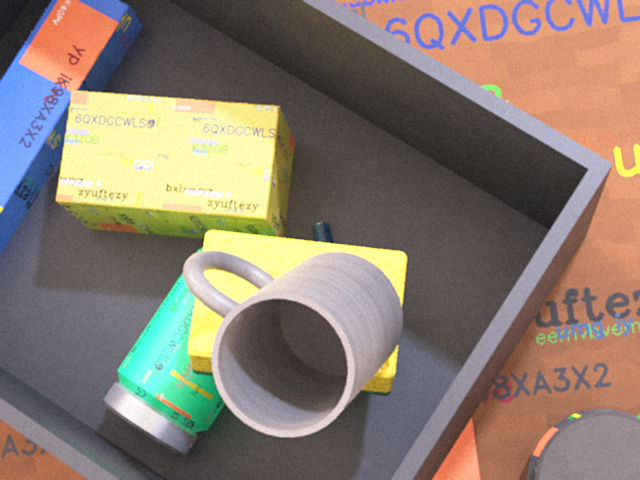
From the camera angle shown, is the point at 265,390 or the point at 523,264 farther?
the point at 523,264

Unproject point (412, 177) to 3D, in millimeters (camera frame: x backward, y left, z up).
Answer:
(-880, -55, 37)

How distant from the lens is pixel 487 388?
0.83 m

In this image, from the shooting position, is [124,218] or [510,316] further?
[124,218]

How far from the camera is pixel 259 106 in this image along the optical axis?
2.689ft

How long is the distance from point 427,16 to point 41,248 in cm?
27.5

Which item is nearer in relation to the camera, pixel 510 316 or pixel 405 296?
pixel 510 316

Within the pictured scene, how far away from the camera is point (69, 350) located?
34.61 inches

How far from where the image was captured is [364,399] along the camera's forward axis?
0.86 meters

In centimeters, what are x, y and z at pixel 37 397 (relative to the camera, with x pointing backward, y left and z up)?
(-83.6, 16.0, -8.9)

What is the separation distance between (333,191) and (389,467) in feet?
0.55

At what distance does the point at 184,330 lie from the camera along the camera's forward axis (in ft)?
2.67

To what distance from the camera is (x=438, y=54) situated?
89.7 centimetres

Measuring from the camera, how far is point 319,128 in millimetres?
892

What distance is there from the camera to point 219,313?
0.67 metres

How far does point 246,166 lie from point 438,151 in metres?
0.12

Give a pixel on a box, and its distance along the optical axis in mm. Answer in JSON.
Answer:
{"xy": [175, 165], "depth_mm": 818}

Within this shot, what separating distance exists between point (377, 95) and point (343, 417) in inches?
7.40
